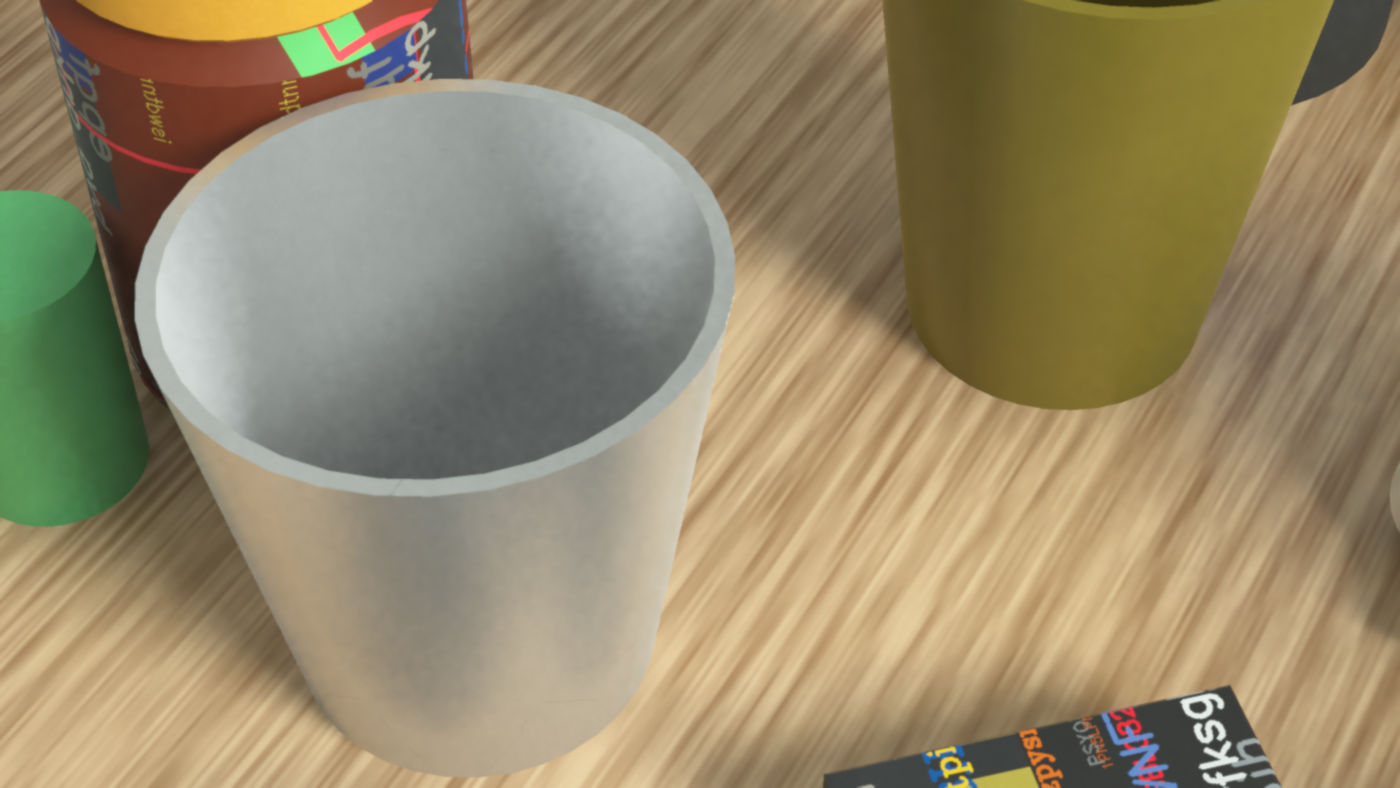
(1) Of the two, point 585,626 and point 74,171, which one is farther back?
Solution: point 74,171
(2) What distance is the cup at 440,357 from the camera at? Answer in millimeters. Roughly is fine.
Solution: 404
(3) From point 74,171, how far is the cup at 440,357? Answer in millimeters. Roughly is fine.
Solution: 128
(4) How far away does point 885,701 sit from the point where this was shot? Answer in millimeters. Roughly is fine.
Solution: 397
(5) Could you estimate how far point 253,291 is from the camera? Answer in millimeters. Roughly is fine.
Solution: 373
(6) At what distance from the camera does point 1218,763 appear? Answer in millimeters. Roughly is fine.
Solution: 356
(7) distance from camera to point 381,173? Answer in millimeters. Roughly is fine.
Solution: 379
